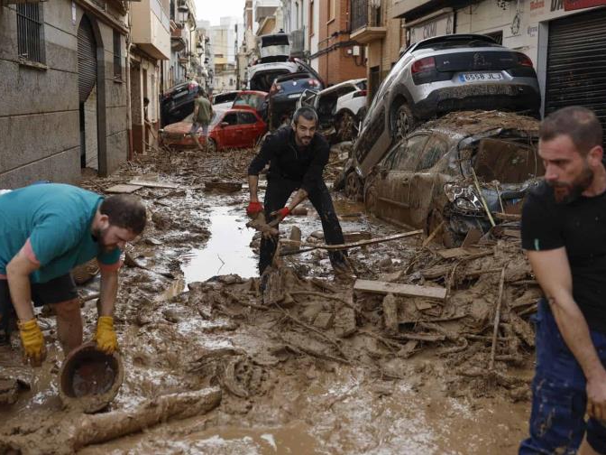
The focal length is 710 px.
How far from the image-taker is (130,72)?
2056 centimetres

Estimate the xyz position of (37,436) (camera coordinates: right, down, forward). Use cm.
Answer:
(-127, 100, 335)

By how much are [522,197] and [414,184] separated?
1.51m

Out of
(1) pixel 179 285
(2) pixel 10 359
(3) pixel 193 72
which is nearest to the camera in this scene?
(2) pixel 10 359

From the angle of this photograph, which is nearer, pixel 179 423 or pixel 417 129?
pixel 179 423

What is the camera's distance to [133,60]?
811 inches

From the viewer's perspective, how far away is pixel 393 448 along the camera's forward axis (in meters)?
3.55

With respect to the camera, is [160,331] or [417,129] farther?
[417,129]

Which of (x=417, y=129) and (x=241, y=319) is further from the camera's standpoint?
(x=417, y=129)

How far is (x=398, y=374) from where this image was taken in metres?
4.47

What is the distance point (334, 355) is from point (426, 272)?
1402 mm

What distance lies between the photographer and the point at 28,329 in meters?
3.41

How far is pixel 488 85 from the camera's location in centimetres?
978

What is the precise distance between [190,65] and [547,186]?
6690 cm

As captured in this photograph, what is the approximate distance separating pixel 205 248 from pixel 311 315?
3.45 meters

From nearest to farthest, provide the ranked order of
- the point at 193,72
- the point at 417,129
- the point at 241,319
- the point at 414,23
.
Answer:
the point at 241,319 → the point at 417,129 → the point at 414,23 → the point at 193,72

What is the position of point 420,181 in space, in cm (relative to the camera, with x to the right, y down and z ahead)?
(129, -51, 786)

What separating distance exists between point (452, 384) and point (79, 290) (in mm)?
3580

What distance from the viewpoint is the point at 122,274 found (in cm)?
698

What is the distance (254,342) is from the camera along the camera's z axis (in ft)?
16.4

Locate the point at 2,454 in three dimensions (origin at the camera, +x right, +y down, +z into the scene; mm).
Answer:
(-1411, 1065, 3273)

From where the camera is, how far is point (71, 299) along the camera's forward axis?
399 cm

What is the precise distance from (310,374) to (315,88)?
18.4m
